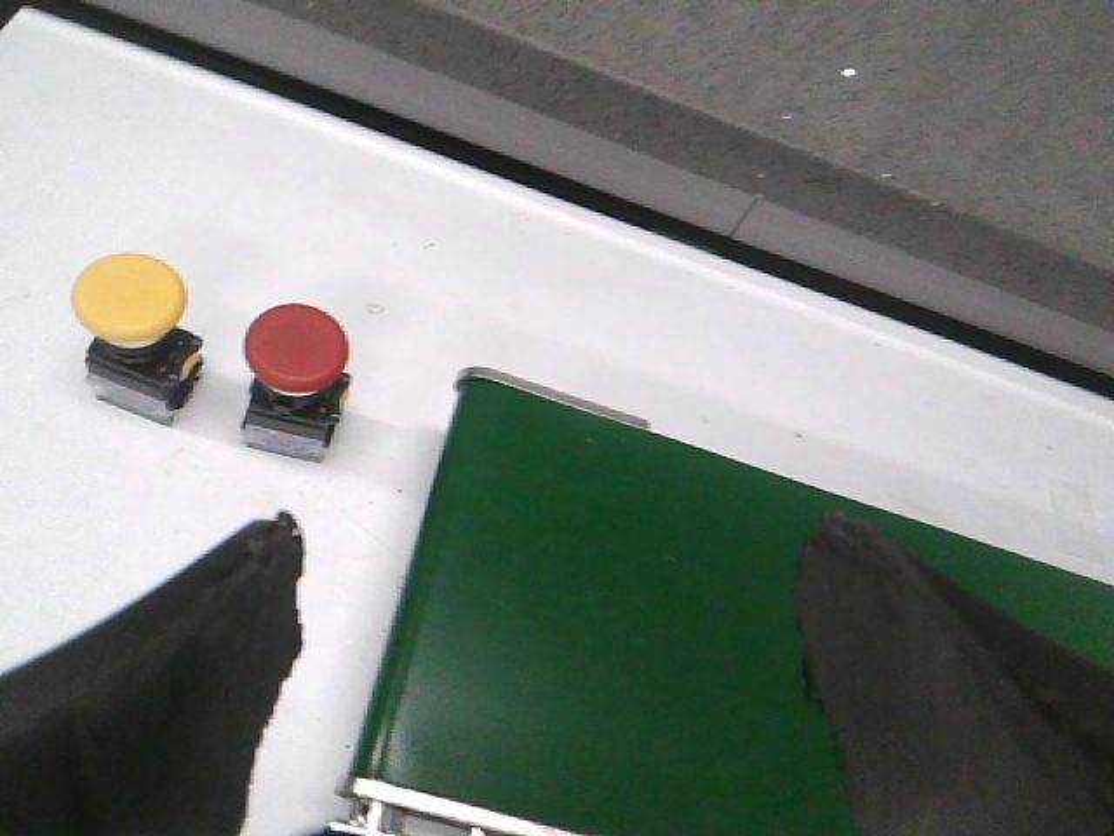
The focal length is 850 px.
Measure the width of the red button near <296, 347> from the image. Report lengths in m. Number only.
Answer:
0.036
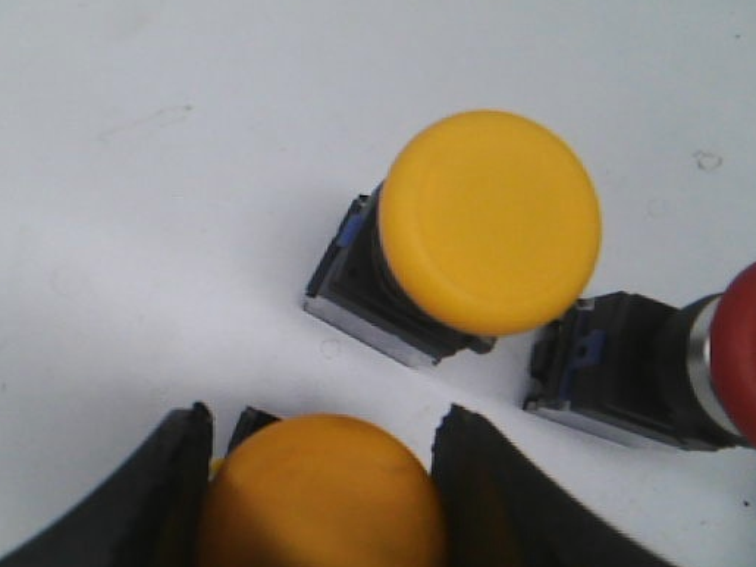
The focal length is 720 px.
Measure the width of the yellow button near <489, 203> from the image. Report lengths in m. Number only.
Answer:
0.038
